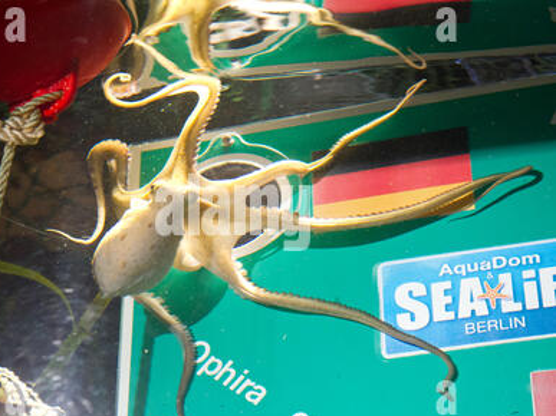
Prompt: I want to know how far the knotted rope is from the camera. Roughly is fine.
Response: around 1.4 metres

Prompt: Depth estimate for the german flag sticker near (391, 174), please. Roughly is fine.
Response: around 1.3 metres

